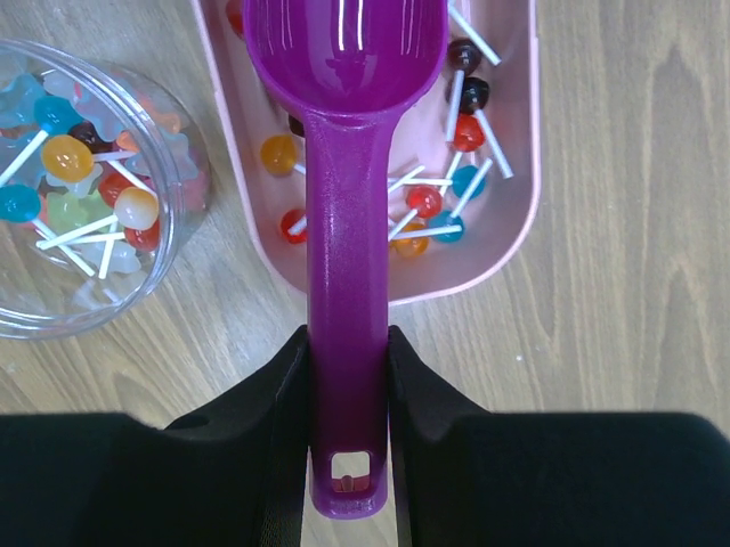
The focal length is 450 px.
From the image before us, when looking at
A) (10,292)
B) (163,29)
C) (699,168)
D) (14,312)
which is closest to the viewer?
(14,312)

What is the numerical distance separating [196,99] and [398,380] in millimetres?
137

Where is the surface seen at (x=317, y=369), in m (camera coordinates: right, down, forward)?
(-0.014, 0.026, 0.123)

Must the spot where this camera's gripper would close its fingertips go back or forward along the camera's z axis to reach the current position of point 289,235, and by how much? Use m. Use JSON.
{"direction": "forward", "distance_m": 0.037}

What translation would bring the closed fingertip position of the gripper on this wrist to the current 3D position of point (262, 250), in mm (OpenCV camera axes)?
(-33, -29, 16)

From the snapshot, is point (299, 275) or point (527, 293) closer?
point (299, 275)

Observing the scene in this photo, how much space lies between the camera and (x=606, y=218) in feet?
0.703

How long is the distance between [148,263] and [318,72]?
0.109m

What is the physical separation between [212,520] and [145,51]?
167 millimetres

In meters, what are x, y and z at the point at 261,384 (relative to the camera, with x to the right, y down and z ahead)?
(-0.023, 0.023, 0.096)

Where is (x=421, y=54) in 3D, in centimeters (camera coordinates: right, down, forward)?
(1.7, -7.1, 14.1)

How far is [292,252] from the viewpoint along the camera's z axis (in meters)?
0.182

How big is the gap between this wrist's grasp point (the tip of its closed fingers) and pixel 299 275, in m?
0.037

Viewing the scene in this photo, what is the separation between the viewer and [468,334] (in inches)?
9.02

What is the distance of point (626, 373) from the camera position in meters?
0.254

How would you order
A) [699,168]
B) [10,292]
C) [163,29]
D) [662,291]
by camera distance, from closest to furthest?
1. [163,29]
2. [10,292]
3. [699,168]
4. [662,291]

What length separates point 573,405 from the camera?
257 mm

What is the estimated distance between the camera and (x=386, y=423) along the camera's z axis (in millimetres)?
124

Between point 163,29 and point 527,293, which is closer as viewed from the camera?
point 163,29

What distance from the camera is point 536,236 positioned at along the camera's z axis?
0.699 ft

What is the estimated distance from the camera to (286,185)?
0.610 ft

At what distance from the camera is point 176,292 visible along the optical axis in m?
0.199

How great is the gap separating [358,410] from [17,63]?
169 millimetres

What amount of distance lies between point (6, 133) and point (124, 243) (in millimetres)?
52

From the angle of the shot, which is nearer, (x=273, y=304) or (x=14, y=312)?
(x=14, y=312)

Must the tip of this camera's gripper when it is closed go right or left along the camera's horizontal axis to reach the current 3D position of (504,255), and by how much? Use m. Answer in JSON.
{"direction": "right", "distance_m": 0.056}

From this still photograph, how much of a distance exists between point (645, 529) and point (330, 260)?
0.335 feet
